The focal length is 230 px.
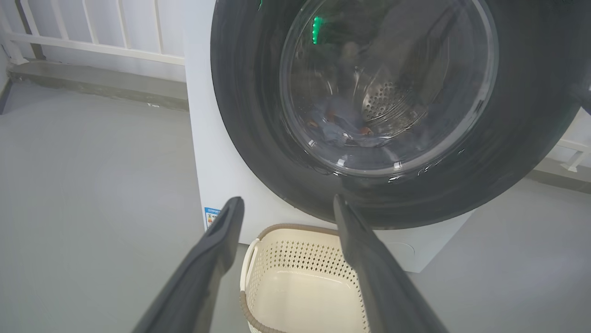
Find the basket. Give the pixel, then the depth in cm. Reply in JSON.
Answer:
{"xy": [286, 227], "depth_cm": 52.1}

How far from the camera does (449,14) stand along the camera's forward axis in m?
0.291

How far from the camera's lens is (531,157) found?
0.315 metres

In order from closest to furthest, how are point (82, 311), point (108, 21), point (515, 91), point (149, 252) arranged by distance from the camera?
point (515, 91) < point (82, 311) < point (149, 252) < point (108, 21)

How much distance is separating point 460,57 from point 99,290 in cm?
79.4

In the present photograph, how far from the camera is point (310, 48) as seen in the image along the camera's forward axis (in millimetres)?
356

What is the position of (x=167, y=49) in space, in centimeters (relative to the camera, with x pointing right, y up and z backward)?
(-69.5, 59.5, -119.6)

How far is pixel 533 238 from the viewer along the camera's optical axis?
800 millimetres

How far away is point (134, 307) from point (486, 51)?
0.751 metres

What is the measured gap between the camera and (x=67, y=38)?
47.63 inches

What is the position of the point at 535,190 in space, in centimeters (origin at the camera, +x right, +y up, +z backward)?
(119.1, -15.1, -109.5)

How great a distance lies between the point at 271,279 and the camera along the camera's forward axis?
0.554m

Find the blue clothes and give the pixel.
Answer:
(339, 131)

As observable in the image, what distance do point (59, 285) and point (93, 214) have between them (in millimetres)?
211

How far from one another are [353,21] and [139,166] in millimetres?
860

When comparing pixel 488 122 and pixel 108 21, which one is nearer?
pixel 488 122

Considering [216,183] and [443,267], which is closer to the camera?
[216,183]

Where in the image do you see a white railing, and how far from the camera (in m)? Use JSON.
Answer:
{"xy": [94, 44], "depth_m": 1.224}

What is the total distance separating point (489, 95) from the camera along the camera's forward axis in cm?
31.4

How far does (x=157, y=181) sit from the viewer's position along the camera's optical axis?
0.773m
